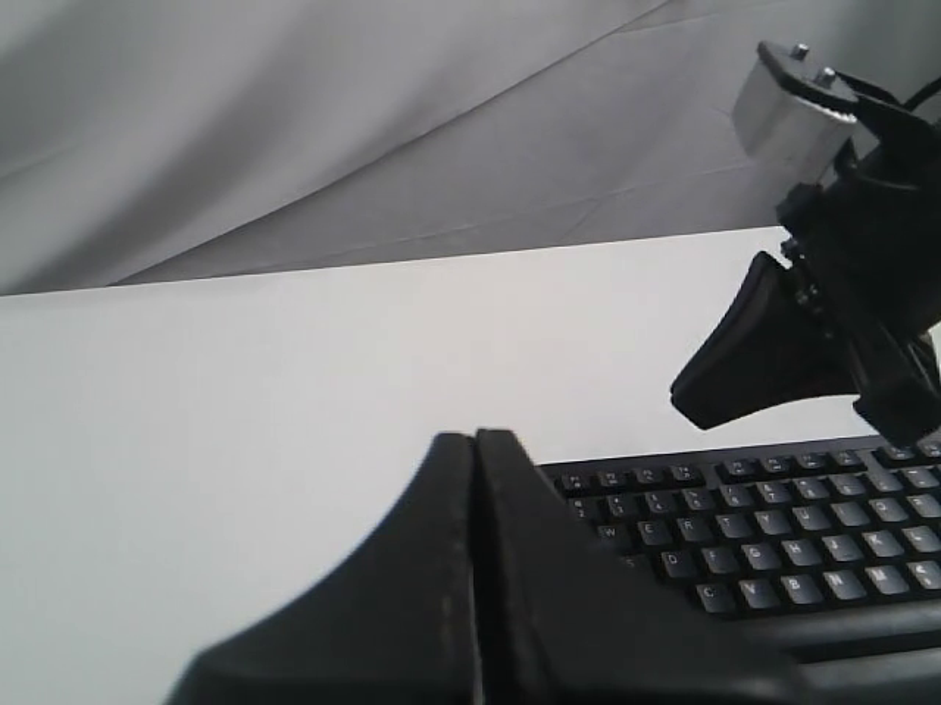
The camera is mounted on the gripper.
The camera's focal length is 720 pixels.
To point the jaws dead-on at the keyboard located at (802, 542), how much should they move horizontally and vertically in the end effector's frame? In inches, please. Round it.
right 6 in, down 6 in
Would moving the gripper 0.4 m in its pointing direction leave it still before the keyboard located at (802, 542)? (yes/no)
no
